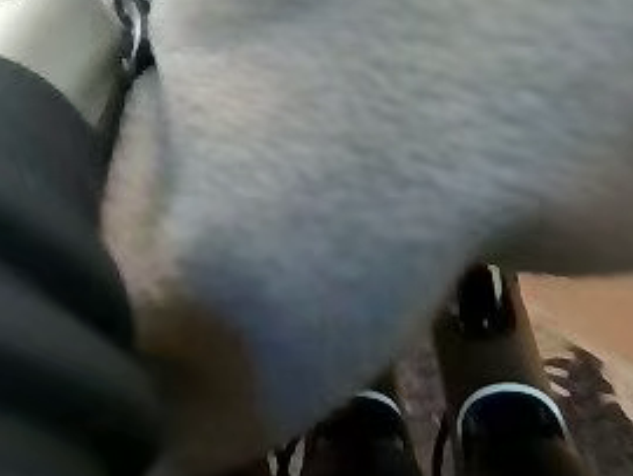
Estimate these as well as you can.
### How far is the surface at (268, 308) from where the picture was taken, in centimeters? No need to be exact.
8 cm

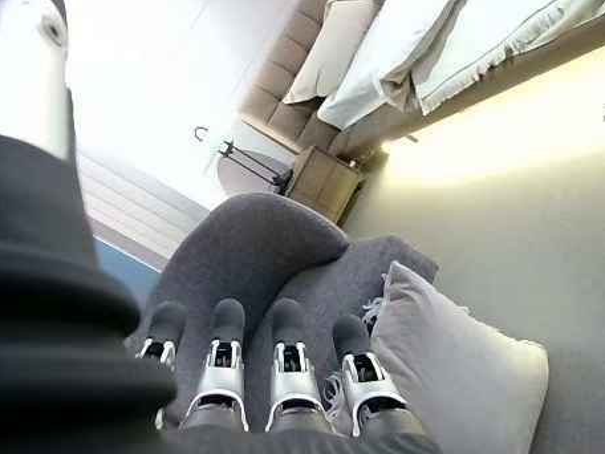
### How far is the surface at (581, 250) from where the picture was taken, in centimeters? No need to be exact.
108 cm

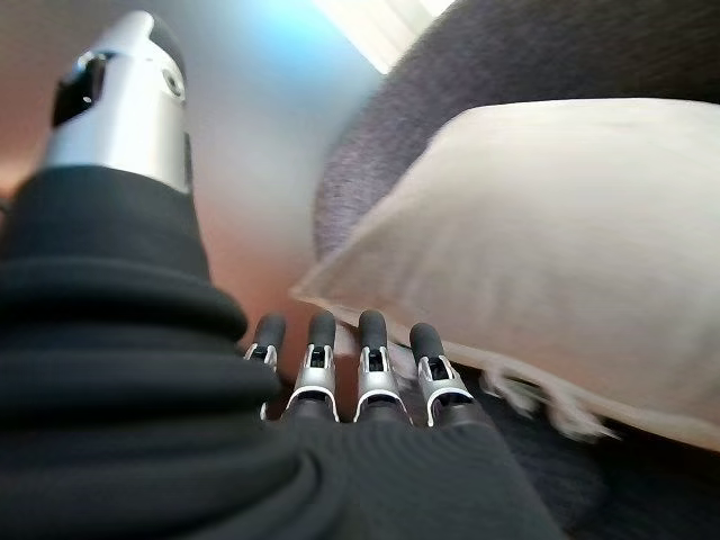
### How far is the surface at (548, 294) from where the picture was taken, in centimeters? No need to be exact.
25 cm

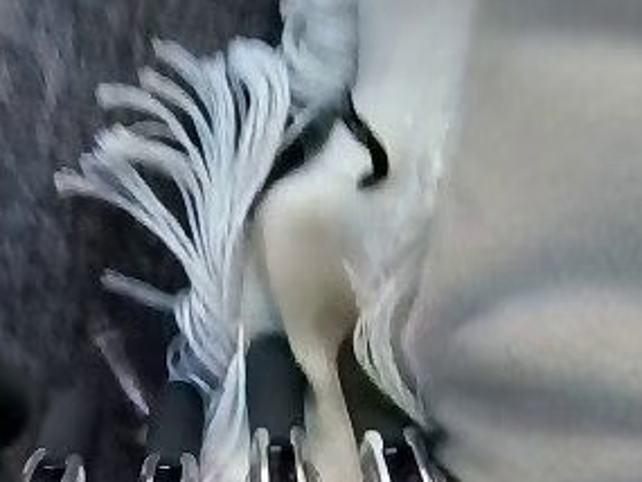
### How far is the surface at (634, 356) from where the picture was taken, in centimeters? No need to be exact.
10 cm

